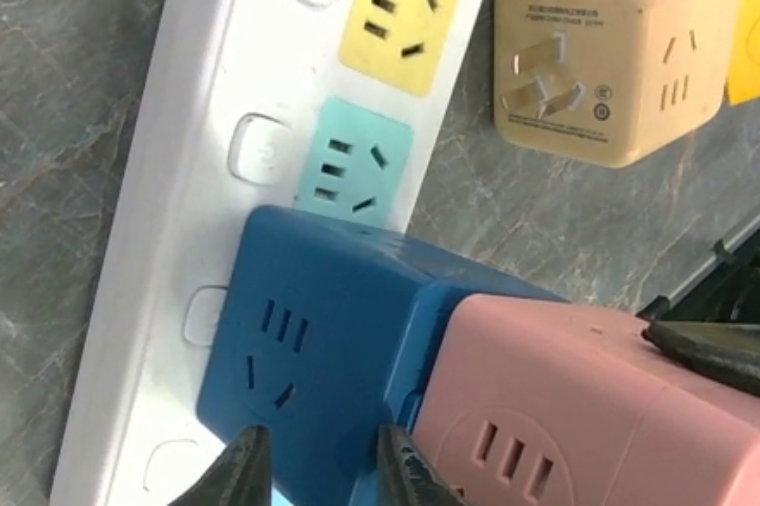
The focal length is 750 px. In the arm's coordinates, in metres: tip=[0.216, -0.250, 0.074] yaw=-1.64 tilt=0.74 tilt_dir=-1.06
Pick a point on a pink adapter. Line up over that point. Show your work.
Pink adapter: pixel (664, 480)
Where the gripper would land: (216, 359)
Gap right in the picture ≈ 0.019 m
Gap up in the picture ≈ 0.017 m (measured parallel to the ground, though from here the point appears below the landing spot)
Picture right, in the arm's axes = (cos(yaw), sin(yaw)) = (cos(-1.64), sin(-1.64)) = (-0.069, -0.998)
Picture up, in the arm's axes = (-sin(yaw), cos(yaw)) = (0.998, -0.069)
Move = gap right · picture right + gap up · picture up = 0.019 · (-0.069, -0.998) + 0.017 · (0.998, -0.069) = (0.016, -0.020) m
Target = tip + move = (0.216, -0.250) + (0.016, -0.020) = (0.232, -0.270) m
Distance to move = √(0.016² + (-0.020)²) = 0.026 m
Lined up before the move (within 0.02 m)? 0.026 ≥ 0.02, so no
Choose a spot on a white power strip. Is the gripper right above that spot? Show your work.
White power strip: pixel (247, 73)
Where the gripper would land: (216, 359)
Gap right in the picture ≈ 0.019 m
Gap up in the picture ≈ 0.061 m
Picture right, in the arm's axes = (cos(yaw), sin(yaw)) = (cos(-1.64), sin(-1.64)) = (-0.069, -0.998)
Picture up, in the arm's axes = (-sin(yaw), cos(yaw)) = (0.998, -0.069)
Move = gap right · picture right + gap up · picture up = 0.019 · (-0.069, -0.998) + 0.061 · (0.998, -0.069) = (0.060, -0.023) m
Target = tip + move = (0.216, -0.250) + (0.060, -0.023) = (0.276, -0.273) m
Distance to move = √(0.060² + (-0.023)²) = 0.064 m
Lined up (within 0.02 m)? 0.064 ≥ 0.02, so no
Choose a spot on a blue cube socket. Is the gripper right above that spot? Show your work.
Blue cube socket: pixel (349, 290)
Where the gripper would land: (216, 359)
Gap right in the picture ≈ 0.016 m
Gap up in the picture ≈ 0.023 m
Picture right, in the arm's axes = (cos(yaw), sin(yaw)) = (cos(-1.64), sin(-1.64)) = (-0.069, -0.998)
Picture up, in the arm's axes = (-sin(yaw), cos(yaw)) = (0.998, -0.069)
Move = gap right · picture right + gap up · picture up = 0.016 · (-0.069, -0.998) + 0.023 · (0.998, -0.069) = (0.022, -0.018) m
Target = tip + move = (0.216, -0.250) + (0.022, -0.018) = (0.238, -0.268) m
Distance to move = √(0.022² + (-0.018)²) = 0.028 m
Lined up (within 0.02 m)? 0.028 ≥ 0.02, so no
